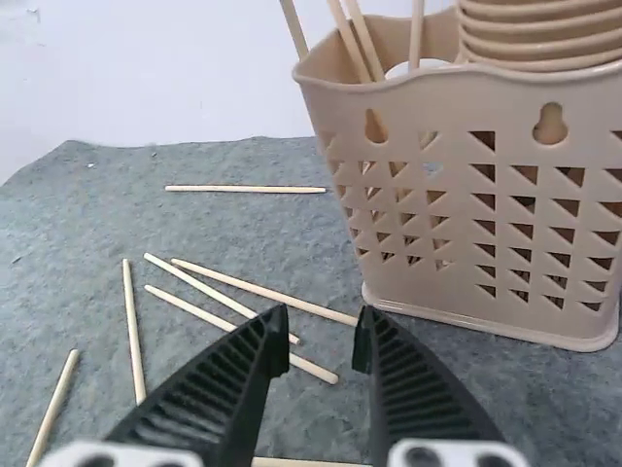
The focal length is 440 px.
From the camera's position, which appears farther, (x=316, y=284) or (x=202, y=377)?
(x=316, y=284)

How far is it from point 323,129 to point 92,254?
0.332 meters

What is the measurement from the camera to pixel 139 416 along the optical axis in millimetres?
84

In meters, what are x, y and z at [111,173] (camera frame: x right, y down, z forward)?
(-0.271, -0.078, 0.569)

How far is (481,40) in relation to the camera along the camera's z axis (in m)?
0.156

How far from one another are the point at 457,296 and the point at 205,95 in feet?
1.320

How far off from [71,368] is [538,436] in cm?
30.7

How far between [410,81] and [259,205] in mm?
270

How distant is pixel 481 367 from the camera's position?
0.786 feet

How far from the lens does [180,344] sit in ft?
1.020

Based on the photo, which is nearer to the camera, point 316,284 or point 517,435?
point 517,435

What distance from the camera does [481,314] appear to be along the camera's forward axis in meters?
0.249

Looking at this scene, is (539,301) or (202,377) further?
(539,301)

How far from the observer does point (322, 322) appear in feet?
0.959

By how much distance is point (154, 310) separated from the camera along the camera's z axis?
346 mm

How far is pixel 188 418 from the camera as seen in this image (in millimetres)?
85

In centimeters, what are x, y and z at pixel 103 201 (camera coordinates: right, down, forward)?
(-25.5, -3.8, 51.6)
